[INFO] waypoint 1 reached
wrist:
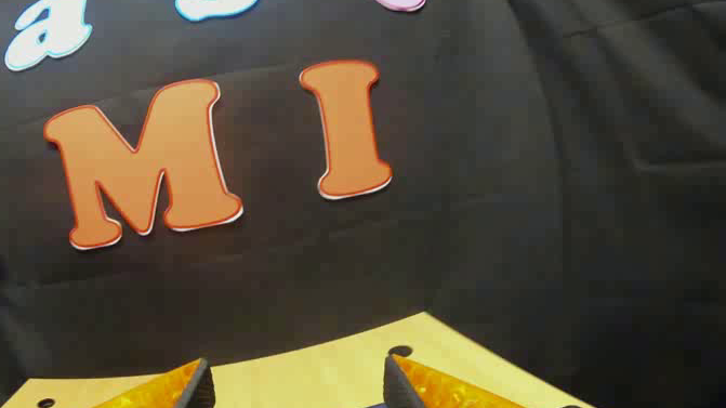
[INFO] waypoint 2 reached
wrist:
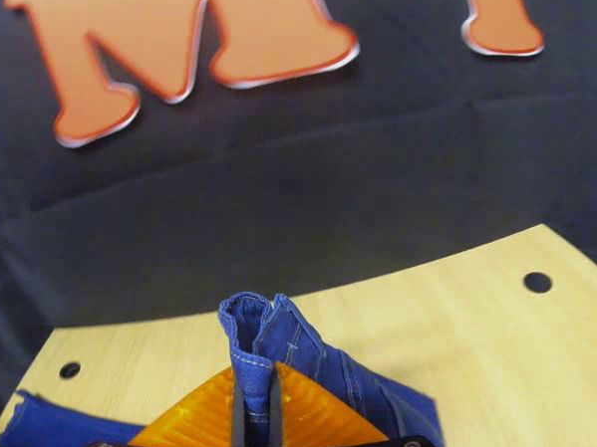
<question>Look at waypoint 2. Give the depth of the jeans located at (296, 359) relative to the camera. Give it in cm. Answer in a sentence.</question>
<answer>The jeans located at (296, 359) lies at roughly 16.2 centimeters from the camera.</answer>
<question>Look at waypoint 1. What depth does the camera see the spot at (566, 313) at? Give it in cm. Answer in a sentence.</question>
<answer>Seen from the camera, the spot at (566, 313) lies at a depth of 75.6 centimeters.</answer>
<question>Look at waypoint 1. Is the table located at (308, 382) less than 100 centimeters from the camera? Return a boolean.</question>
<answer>true</answer>
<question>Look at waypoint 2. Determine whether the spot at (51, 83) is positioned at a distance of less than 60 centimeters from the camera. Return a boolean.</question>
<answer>true</answer>
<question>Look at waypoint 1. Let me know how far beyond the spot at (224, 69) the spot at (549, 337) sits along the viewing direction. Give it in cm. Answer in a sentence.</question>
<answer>Taking the spot at (224, 69) as the reference, the spot at (549, 337) is farther away by 12.1 centimeters.</answer>
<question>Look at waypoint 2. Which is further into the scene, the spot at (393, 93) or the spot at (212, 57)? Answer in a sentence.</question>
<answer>Seen from the camera, of the spot at (393, 93) and the spot at (212, 57) the further one is the spot at (393, 93).</answer>
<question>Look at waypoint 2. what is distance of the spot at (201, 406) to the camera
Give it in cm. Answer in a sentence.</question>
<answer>The estimated depth of the spot at (201, 406) from the camera is 9.0 centimeters.</answer>
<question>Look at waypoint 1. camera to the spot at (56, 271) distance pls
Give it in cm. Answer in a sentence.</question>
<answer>The distance from the camera to the spot at (56, 271) is 52.8 centimeters.</answer>
